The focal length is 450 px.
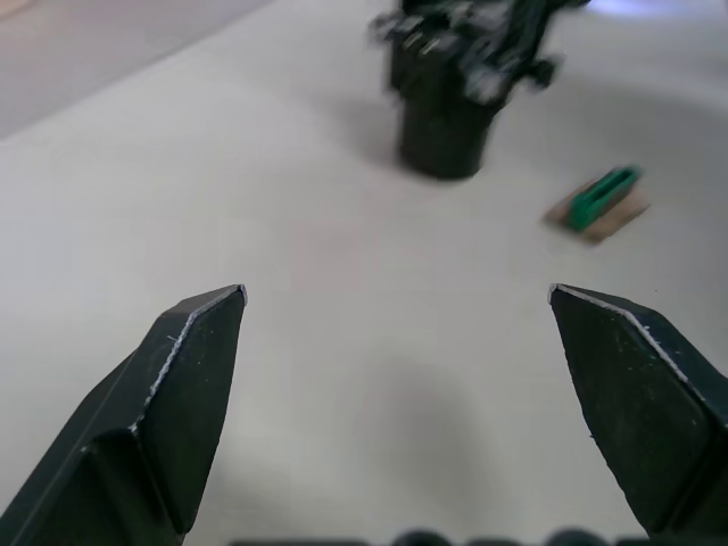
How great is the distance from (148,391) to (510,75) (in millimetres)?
191

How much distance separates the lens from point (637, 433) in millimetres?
70

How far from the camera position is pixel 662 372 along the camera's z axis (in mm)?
65

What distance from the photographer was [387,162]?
0.817 ft

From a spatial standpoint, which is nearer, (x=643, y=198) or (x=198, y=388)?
(x=198, y=388)

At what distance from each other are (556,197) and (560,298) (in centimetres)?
15.2

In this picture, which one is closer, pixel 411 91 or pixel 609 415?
pixel 609 415

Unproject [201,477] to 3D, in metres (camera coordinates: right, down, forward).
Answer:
(-0.027, 0.034, 0.073)

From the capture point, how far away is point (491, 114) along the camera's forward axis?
0.684 feet

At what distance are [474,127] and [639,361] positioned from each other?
163 mm

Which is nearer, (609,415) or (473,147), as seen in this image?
(609,415)

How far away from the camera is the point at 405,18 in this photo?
0.21 meters

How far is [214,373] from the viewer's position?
8.0 centimetres

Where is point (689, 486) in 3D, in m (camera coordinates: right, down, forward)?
(0.045, 0.030, 0.061)

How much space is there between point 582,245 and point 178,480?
0.20 metres

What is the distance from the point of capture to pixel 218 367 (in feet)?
0.27

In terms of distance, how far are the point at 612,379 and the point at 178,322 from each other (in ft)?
0.24

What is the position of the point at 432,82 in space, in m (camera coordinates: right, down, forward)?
(0.031, -0.083, 0.197)

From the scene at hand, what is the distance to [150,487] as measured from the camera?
0.199 ft

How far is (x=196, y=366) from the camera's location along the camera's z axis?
0.235ft
